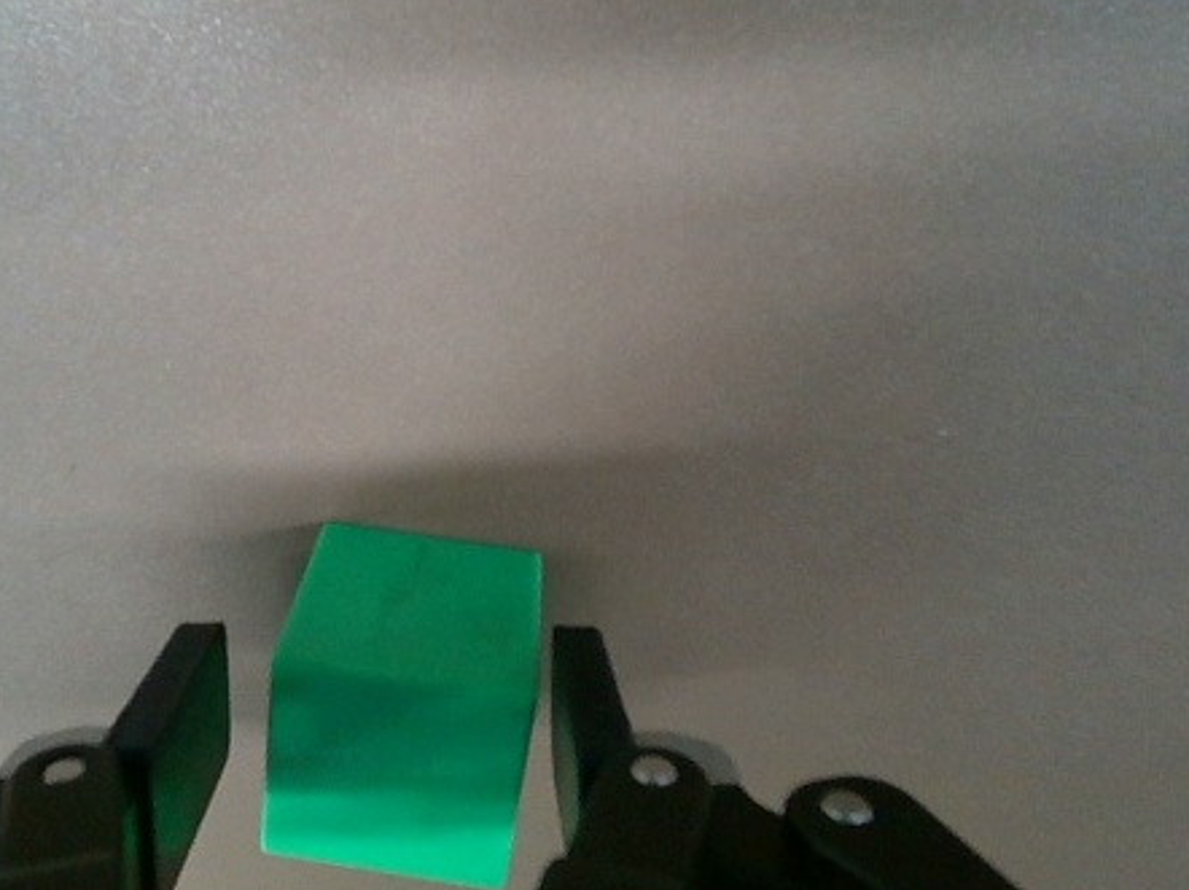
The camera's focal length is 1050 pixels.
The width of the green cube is 3 centimetres.
